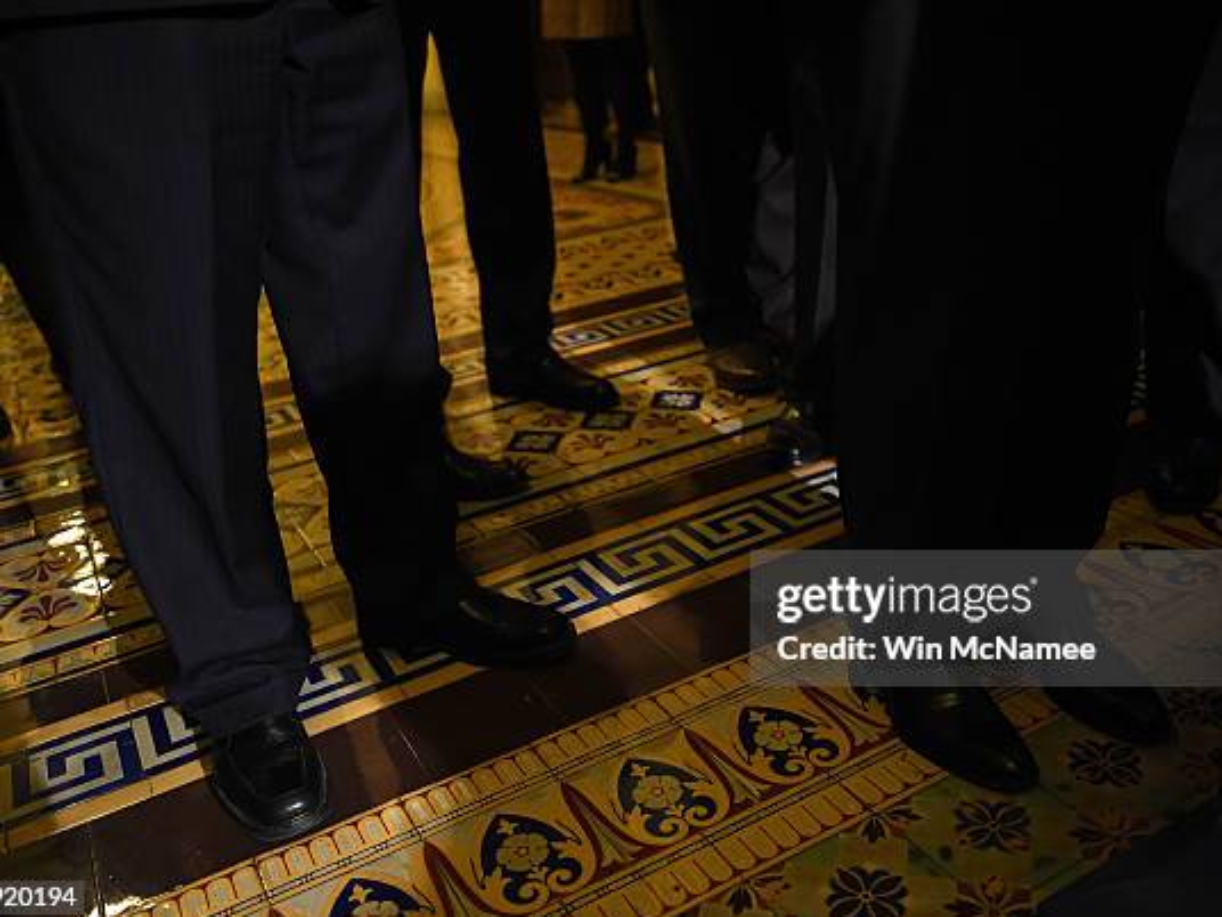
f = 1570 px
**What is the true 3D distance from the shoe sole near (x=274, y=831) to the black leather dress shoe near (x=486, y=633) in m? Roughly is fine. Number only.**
0.4

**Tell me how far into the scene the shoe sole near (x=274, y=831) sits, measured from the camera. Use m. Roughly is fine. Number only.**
1.8

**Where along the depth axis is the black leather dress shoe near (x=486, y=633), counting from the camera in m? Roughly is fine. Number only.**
2.0

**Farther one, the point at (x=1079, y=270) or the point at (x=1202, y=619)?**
point at (x=1202, y=619)

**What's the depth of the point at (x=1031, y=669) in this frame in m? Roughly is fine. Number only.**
1.9

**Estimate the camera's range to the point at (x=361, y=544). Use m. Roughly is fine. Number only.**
1.9

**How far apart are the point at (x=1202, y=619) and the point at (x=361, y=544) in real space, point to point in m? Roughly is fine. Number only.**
1.1

